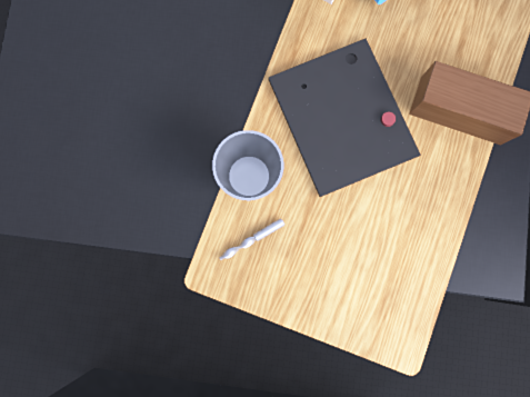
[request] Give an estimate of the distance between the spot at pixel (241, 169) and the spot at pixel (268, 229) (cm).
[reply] 8.3
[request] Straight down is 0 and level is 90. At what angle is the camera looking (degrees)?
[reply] 7
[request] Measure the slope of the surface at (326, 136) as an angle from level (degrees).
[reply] 0
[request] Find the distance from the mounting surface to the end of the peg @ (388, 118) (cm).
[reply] 0.7
